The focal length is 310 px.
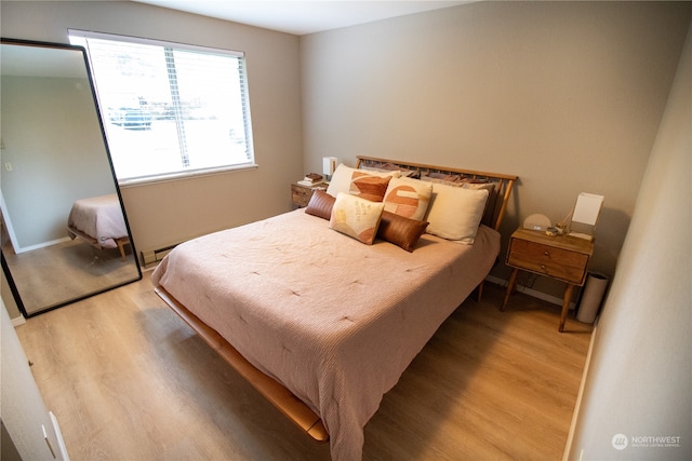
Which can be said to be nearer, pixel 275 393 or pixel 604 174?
pixel 275 393

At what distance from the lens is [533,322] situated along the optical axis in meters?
2.38

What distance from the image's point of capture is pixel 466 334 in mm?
2256

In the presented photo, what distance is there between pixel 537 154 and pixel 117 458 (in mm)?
3172

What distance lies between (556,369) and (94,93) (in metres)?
3.83

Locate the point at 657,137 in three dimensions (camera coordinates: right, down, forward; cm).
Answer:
(190, -57, 190)

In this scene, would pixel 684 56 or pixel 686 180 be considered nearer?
pixel 686 180

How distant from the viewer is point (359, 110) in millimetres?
3391

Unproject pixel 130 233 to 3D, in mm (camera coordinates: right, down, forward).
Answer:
(-1967, 30, 2846)

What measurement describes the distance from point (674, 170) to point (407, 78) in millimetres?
2234

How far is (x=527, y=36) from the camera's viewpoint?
7.43 ft

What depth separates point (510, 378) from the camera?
1.88 m

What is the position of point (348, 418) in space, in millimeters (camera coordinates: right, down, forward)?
(11, 747, 1239)

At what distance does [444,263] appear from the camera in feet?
6.57

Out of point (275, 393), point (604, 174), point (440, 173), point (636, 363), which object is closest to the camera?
point (636, 363)

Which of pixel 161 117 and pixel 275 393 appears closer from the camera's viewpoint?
pixel 275 393

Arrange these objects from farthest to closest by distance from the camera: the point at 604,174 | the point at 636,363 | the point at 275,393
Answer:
the point at 604,174 → the point at 275,393 → the point at 636,363

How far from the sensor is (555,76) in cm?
222

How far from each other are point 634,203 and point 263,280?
249 centimetres

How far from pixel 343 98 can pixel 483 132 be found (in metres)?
1.62

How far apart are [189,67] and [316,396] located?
3.19 m

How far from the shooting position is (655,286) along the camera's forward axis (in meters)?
0.85

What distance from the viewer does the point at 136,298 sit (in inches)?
104
